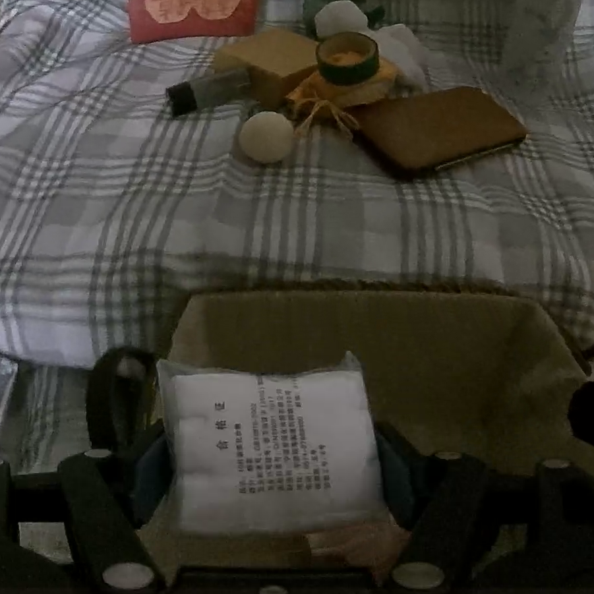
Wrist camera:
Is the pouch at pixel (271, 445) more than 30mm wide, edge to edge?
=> Yes
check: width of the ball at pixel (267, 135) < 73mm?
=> Yes
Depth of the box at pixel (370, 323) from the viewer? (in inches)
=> I'd say 11.5in.
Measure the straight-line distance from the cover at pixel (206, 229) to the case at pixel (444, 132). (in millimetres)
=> Close to 202mm.
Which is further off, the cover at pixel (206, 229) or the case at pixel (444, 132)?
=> The case is further.
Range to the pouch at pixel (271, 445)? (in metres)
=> Maybe 0.125m.
